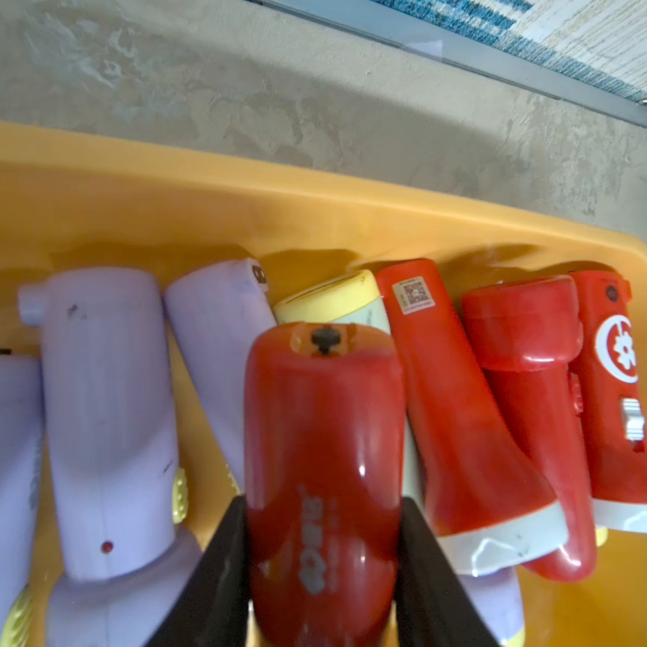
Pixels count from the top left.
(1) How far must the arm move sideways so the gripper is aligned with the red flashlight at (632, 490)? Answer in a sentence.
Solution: With respect to the gripper tips, the lateral displacement of the red flashlight at (632, 490) is 13.2 centimeters right.
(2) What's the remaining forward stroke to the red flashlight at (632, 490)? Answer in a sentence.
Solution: Looking down the gripper's axis, the fingertips are behind the red flashlight at (632, 490) by 4.6 centimeters.
